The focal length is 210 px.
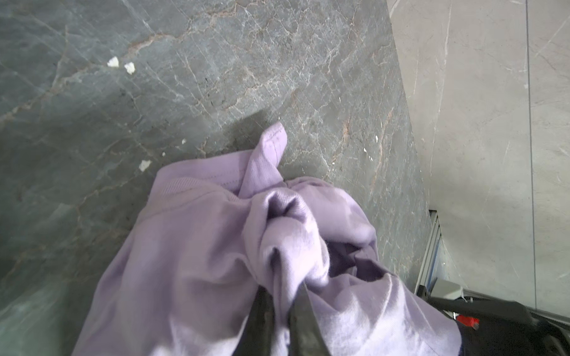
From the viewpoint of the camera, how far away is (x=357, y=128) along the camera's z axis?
0.290 meters

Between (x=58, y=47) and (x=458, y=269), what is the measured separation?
888 mm

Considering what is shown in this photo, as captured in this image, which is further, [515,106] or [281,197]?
[515,106]

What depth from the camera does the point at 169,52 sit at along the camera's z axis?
12.8 cm

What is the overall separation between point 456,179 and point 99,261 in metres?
0.667

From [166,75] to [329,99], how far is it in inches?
6.85

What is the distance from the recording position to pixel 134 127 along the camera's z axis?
116mm

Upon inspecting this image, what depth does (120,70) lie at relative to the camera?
0.111 m

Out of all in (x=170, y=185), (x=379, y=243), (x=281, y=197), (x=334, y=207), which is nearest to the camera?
(x=281, y=197)

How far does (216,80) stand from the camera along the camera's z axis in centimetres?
14.9

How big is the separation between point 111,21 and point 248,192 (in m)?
0.115

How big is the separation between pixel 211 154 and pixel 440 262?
693 millimetres

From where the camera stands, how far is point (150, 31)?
121 millimetres

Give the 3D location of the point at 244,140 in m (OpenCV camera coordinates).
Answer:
(-0.032, -0.028, 0.164)

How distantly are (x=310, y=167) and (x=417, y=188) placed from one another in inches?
15.12

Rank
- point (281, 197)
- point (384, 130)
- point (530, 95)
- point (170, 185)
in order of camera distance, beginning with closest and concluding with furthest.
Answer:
point (281, 197)
point (170, 185)
point (384, 130)
point (530, 95)

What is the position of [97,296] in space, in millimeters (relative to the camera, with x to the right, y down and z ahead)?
(-90, 53, 102)

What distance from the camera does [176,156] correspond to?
0.130 metres

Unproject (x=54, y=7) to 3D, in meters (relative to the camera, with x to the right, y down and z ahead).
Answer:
(-0.108, -0.075, 0.094)

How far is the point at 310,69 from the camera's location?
0.728 ft

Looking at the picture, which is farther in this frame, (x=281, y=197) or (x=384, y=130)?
(x=384, y=130)

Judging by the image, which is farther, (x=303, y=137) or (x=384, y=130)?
(x=384, y=130)

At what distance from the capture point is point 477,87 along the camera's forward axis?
1.378 feet
